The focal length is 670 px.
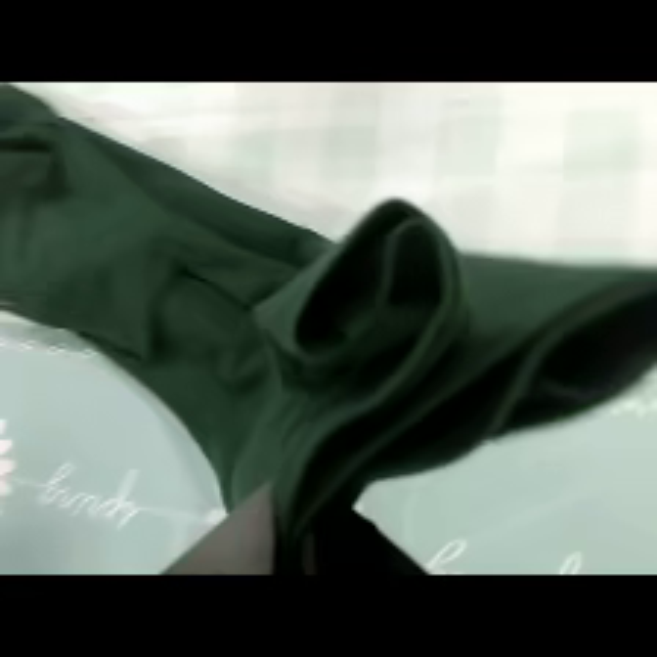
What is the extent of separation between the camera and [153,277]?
0.477 meters

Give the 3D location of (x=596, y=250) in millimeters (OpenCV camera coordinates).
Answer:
(182, -67, 394)

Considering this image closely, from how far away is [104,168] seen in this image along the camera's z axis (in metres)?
0.504

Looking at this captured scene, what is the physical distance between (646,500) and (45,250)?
1.430ft

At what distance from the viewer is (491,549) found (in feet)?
1.335

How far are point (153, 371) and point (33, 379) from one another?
120mm

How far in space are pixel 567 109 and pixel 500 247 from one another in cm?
9.0

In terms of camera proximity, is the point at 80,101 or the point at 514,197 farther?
the point at 80,101

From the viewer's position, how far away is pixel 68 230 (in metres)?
0.506

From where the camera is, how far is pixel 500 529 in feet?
1.332

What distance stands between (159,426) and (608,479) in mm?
296

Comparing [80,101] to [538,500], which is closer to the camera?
[538,500]

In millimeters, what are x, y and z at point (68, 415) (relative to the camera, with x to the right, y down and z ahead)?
(-169, 39, 527)

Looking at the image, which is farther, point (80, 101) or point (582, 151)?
point (80, 101)

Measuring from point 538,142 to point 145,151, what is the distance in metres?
0.299

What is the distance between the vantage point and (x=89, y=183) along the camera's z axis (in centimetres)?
50.8

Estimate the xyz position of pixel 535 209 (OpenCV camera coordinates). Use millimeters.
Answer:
(153, -95, 411)

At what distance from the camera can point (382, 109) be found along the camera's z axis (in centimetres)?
45.7

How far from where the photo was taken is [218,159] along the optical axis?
0.505 m

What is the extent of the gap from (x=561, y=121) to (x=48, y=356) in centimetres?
40.3

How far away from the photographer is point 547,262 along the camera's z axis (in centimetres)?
40.1
